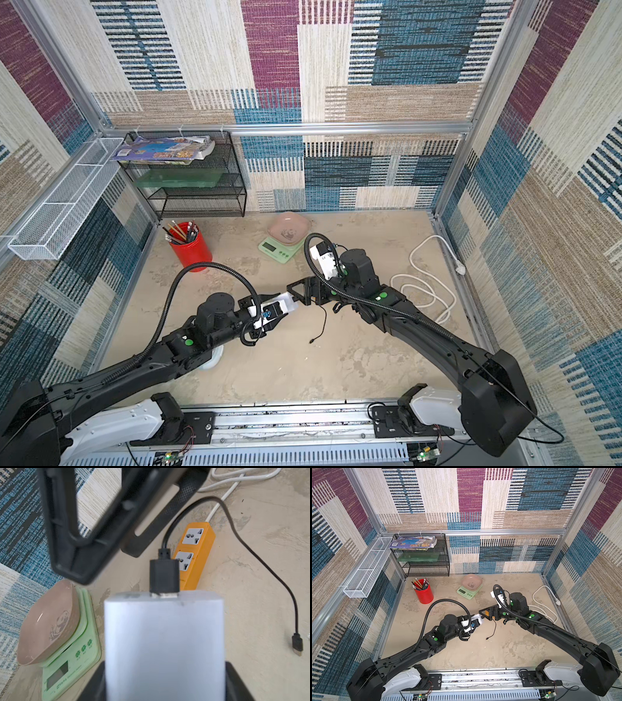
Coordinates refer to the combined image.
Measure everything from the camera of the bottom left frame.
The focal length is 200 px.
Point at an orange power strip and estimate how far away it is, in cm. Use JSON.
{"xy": [196, 553], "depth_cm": 33.5}
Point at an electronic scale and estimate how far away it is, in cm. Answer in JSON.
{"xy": [70, 664], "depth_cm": 36.4}
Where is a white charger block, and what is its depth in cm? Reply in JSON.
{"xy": [163, 664], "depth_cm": 6.8}
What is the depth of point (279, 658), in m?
0.223
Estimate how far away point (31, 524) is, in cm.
52.2
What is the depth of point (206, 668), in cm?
6.9
